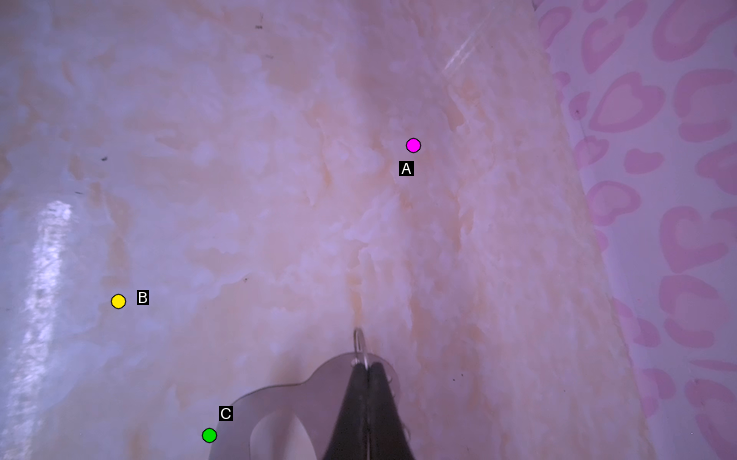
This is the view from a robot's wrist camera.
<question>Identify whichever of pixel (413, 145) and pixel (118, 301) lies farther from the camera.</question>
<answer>pixel (413, 145)</answer>
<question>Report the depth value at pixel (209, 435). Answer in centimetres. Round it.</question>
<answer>14 cm</answer>
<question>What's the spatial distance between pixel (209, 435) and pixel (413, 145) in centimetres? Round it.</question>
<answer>25 cm</answer>
